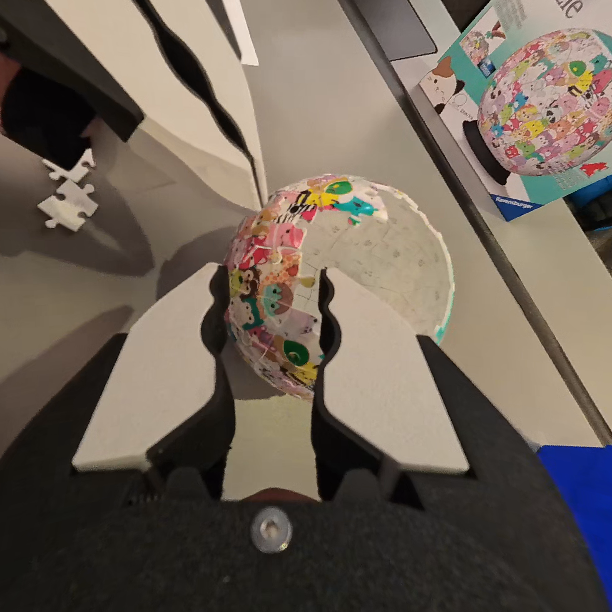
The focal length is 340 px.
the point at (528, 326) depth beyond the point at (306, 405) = 12.4 centimetres
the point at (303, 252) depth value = 14.2 centimetres
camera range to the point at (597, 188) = 166.7 centimetres
